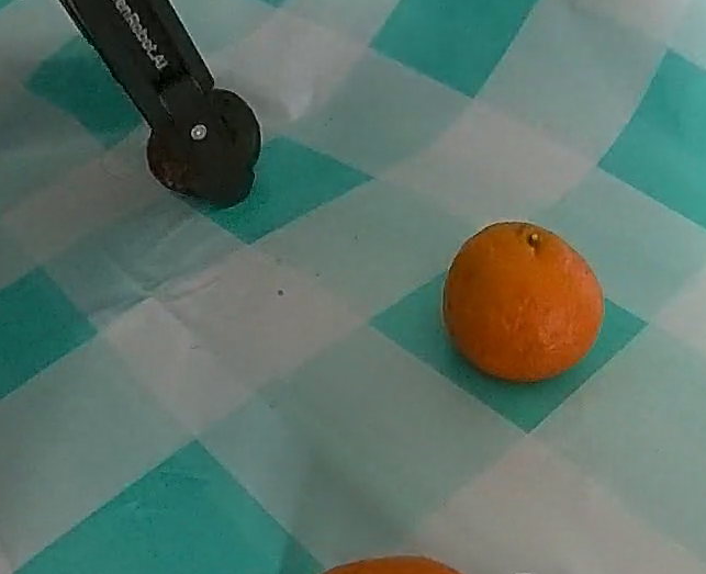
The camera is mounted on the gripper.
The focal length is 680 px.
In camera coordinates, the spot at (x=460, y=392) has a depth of 15.4 cm.
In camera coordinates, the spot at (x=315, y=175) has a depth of 23.9 cm.
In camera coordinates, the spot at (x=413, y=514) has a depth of 13.0 cm.
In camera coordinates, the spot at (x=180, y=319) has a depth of 18.5 cm.
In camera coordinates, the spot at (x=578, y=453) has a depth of 13.7 cm.
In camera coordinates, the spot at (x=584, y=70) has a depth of 23.5 cm.
